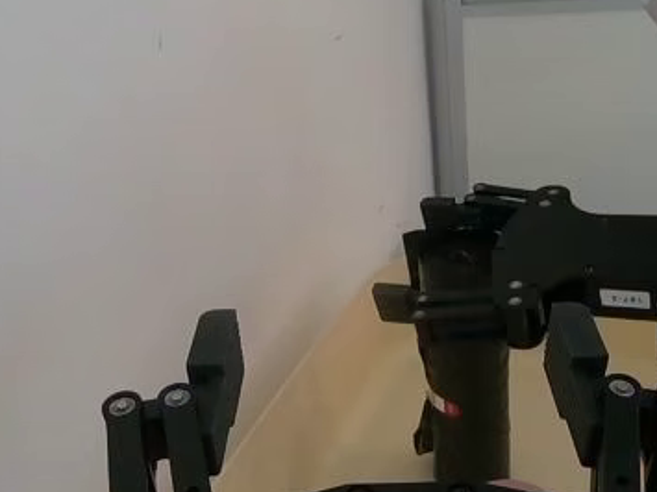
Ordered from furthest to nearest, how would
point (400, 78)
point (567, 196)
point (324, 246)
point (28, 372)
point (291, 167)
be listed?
point (400, 78) > point (324, 246) > point (291, 167) > point (567, 196) > point (28, 372)

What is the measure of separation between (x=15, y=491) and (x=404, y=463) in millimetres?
262

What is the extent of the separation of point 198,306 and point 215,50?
0.129m

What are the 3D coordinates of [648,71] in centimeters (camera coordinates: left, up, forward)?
(-27.4, 15.0, 60.4)

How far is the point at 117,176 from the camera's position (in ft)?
1.010

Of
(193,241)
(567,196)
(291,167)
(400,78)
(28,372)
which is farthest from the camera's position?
(400,78)

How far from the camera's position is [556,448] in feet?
1.494

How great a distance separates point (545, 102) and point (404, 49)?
5.61 inches

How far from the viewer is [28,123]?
262mm

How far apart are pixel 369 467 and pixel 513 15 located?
0.393m

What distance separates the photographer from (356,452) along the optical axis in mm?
491

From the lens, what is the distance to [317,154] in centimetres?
47.9

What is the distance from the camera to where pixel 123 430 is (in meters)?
0.149

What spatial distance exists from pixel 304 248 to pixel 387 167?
0.150m

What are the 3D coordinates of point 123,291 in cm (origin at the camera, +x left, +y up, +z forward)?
(8.9, -2.0, 32.4)

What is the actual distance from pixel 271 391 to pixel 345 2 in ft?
0.852

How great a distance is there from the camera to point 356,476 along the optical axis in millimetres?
472

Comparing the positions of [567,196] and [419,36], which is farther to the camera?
[419,36]

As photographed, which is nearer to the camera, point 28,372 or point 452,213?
point 28,372

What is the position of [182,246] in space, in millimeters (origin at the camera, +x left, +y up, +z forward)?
(71, 0, 359)

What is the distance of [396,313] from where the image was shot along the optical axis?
0.348 meters

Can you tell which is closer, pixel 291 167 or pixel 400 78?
pixel 291 167

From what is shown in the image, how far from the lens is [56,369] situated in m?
0.294
